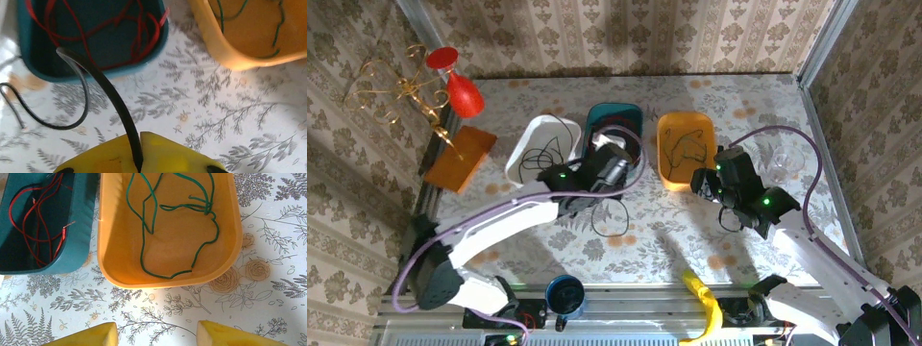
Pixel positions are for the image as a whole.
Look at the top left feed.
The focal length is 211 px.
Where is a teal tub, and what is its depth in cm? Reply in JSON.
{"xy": [38, 70], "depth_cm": 21.9}
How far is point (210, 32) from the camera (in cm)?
25.3
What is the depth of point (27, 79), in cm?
27.8
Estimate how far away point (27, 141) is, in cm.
25.6
